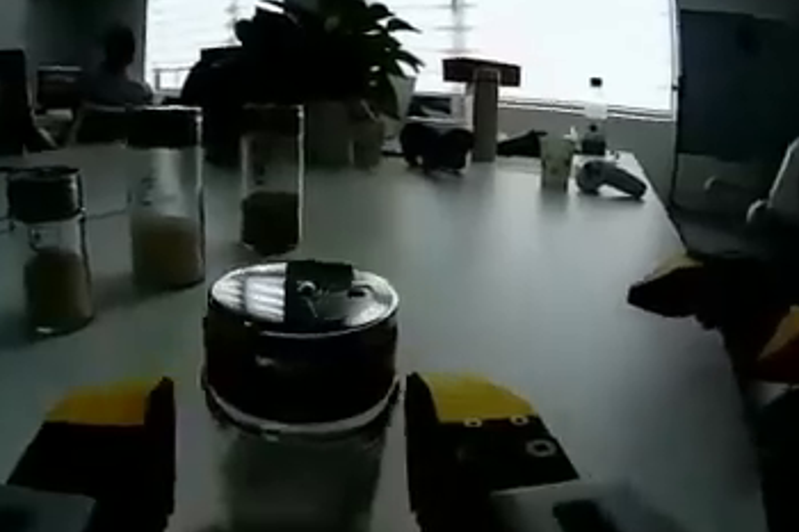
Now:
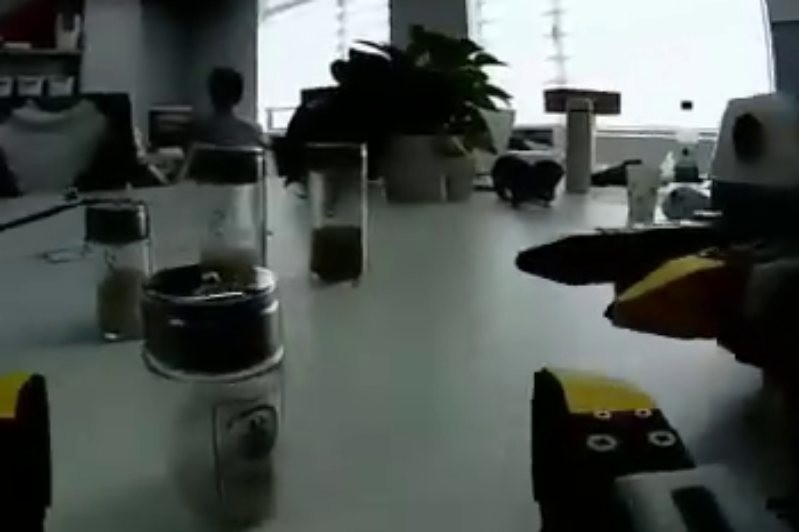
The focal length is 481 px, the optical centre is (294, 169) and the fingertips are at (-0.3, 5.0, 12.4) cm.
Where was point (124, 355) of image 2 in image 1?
[62, 352]
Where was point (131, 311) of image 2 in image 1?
[72, 302]
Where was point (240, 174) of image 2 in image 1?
[175, 135]
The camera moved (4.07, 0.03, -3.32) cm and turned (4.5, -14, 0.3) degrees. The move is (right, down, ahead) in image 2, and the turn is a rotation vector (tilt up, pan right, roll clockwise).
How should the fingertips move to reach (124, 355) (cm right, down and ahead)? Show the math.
In image 1: (62, 352)
Lens distortion: too large to triangulate
Depth: about 26.5 cm
Right of the camera: about -10.4 cm
Down from the camera: about 11.3 cm
Offset = (right, down, depth) - fingertips = (-10.4, 11.3, 26.5) - (-0.3, 5.0, 12.4) = (-10.1, 6.3, 14.1) cm
Between the fingers? no
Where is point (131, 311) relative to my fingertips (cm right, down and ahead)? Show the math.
In image 1: (72, 302)
Lens distortion: too large to triangulate
Depth: about 28.8 cm
Right of the camera: about -10.5 cm
Down from the camera: about 9.1 cm
Offset = (right, down, depth) - fingertips = (-10.5, 9.1, 28.8) - (-0.3, 5.0, 12.4) = (-10.2, 4.1, 16.4) cm
Between the fingers? no
